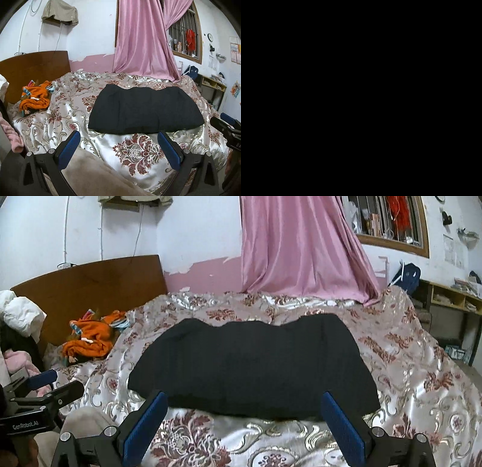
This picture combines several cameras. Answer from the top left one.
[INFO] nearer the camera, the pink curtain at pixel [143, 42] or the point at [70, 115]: point at [70, 115]
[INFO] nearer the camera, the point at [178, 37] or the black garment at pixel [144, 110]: black garment at pixel [144, 110]
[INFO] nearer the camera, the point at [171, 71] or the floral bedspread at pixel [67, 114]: floral bedspread at pixel [67, 114]
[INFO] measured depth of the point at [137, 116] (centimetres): 32.4
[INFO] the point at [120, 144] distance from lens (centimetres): 31.5
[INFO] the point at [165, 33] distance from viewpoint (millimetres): 961
